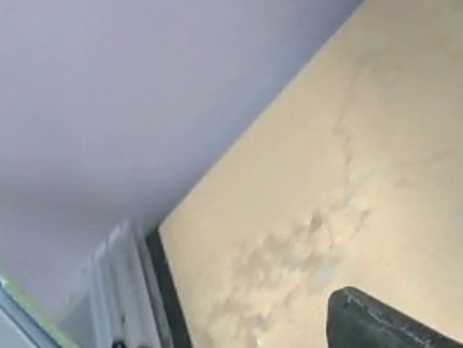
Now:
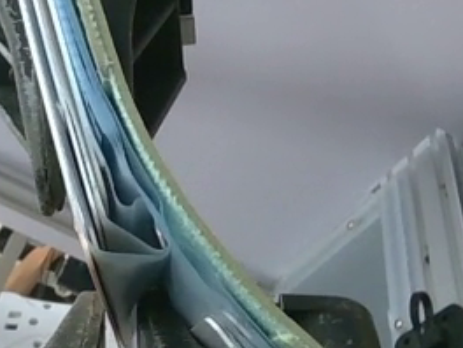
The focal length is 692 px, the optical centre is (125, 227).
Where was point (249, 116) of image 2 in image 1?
out of view
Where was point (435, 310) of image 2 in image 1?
out of view
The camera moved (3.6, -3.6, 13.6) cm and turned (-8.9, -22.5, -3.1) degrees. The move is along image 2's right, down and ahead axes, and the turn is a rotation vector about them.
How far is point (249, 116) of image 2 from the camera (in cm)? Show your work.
Match in image 1: out of view, so can't triangulate
Depth: about 67.3 cm
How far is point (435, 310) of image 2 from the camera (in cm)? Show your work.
Match in image 1: out of view, so can't triangulate
Depth: about 54.7 cm
